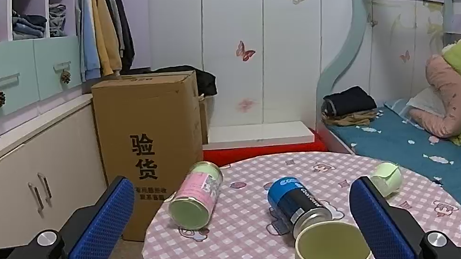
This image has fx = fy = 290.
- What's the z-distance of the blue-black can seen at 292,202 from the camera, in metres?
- About 0.410 metres.
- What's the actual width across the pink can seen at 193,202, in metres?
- Best guess: 0.066 metres.
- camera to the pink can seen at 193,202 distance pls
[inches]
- The depth is 16.7 inches.
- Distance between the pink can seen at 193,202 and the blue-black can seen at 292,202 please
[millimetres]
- Roughly 152 millimetres in a straight line.
